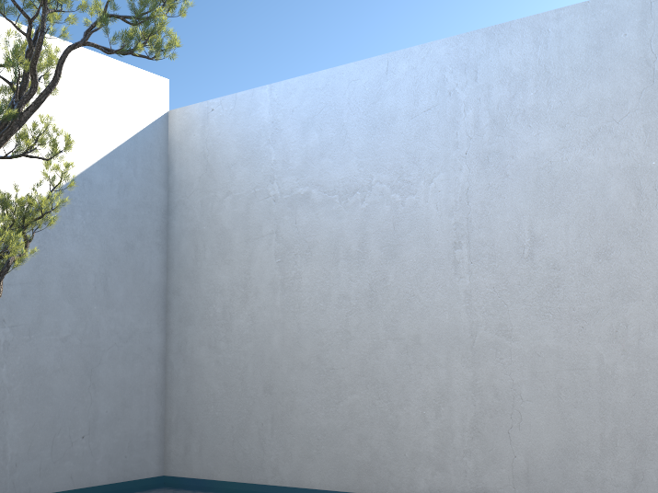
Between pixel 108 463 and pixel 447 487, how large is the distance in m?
2.41

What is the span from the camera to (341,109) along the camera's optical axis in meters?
5.38

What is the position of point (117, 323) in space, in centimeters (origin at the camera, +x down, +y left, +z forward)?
(54, 148, 580)

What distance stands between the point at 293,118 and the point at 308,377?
176 centimetres

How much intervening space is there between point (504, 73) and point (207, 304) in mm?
2660

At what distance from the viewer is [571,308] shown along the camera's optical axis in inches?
169

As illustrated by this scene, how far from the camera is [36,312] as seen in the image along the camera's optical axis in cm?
530

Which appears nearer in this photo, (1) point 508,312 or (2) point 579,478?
(2) point 579,478

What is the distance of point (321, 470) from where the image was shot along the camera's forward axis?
16.9 ft

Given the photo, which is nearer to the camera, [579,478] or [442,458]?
[579,478]

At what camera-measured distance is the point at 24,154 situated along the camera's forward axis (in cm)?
338

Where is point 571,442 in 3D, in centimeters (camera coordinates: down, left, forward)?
(104, -128, 420)

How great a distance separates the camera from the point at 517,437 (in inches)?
173

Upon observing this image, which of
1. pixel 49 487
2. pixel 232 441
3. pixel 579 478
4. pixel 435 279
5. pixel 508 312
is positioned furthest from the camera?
pixel 232 441

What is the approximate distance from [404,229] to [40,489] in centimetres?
282

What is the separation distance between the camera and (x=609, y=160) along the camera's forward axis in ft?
14.0

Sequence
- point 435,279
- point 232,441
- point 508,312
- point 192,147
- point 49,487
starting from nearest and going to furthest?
point 508,312 → point 435,279 → point 49,487 → point 232,441 → point 192,147

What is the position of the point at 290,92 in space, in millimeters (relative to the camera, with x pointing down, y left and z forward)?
(-1056, 262, 5666)

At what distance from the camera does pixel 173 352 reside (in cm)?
607

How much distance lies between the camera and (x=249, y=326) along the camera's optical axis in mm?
5645

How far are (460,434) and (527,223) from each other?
1.26m

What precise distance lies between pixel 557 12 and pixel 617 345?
6.17 ft

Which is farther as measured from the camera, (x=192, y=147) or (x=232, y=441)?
(x=192, y=147)
